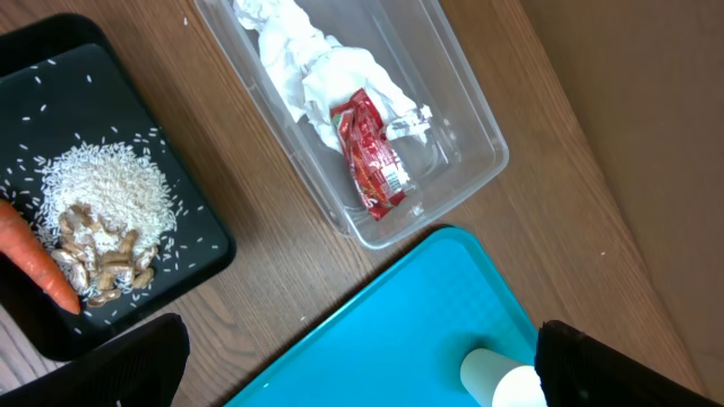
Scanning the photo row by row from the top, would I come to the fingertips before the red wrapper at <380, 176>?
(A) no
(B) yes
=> A
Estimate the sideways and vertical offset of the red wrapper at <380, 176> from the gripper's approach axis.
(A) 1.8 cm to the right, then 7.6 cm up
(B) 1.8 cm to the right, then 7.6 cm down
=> B
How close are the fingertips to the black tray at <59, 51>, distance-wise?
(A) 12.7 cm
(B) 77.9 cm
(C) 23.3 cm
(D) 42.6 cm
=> D
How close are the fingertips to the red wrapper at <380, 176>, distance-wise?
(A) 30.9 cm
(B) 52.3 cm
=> A
